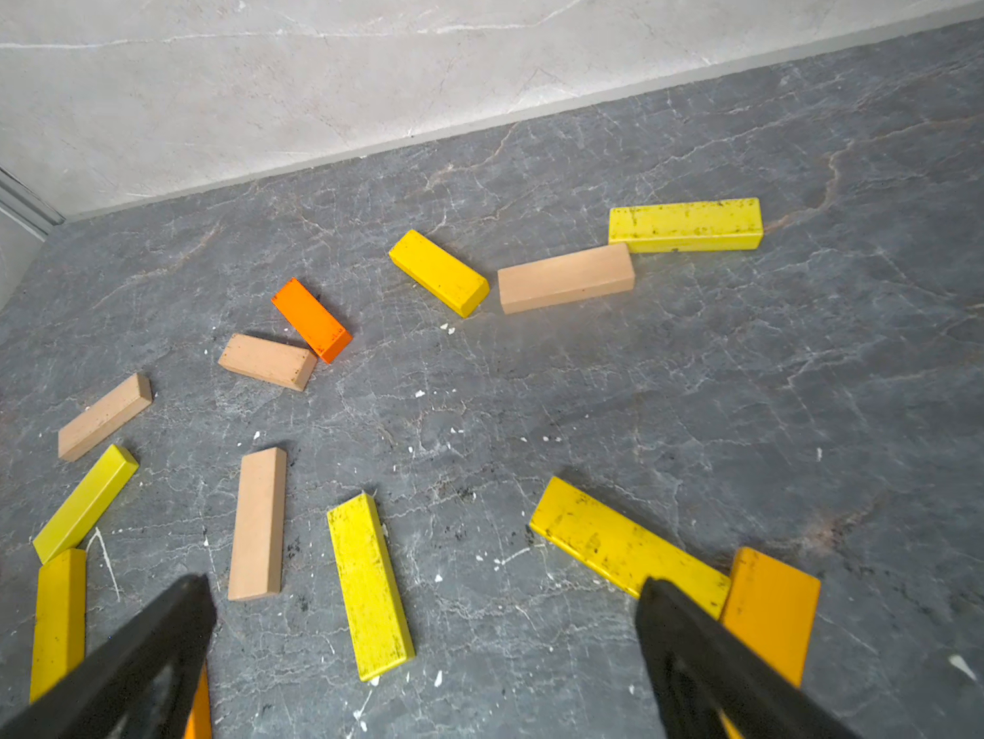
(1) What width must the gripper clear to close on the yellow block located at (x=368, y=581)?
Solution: 3.3cm
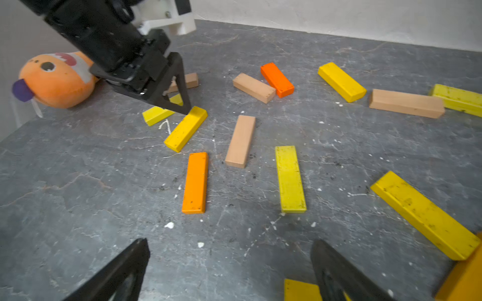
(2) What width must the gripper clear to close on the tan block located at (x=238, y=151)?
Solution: 3.1cm
